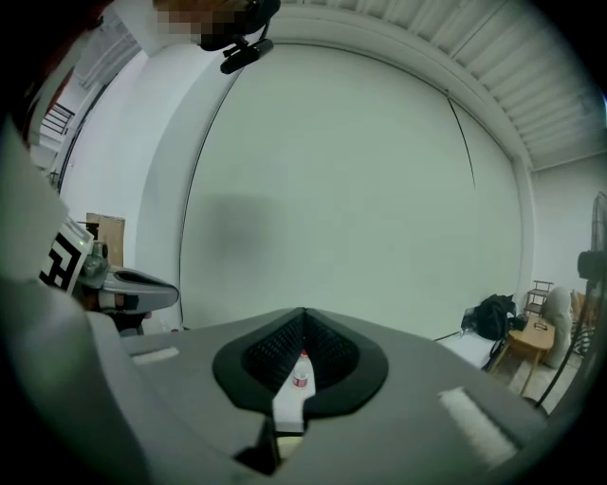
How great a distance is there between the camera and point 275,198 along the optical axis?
0.539 meters

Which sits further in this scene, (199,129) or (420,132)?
(420,132)

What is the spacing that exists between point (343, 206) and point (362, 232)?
130mm

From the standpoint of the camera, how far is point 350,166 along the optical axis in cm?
56.0

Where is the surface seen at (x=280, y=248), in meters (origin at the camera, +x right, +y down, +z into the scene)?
(-0.098, 0.025, 0.538)

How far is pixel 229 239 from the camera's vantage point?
20.72 inches

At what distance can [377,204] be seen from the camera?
1.858 feet

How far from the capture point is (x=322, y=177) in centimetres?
55.2

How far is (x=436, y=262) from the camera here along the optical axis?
0.588m

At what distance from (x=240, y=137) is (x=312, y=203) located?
1.501 feet

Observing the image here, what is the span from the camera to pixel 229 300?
20.64 inches

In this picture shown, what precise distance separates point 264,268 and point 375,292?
18.66 inches

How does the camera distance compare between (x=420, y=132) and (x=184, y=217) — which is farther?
(x=420, y=132)

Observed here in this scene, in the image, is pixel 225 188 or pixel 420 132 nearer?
pixel 225 188

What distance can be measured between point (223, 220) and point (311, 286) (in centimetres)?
44.2

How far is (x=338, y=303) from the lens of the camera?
1.811ft

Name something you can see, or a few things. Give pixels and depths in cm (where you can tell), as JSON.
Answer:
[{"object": "black bag", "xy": [494, 313]}, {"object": "red-capped bottle", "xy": [301, 370], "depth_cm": 42.4}]

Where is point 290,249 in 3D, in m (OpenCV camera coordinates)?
(-0.058, 0.029, 0.541)
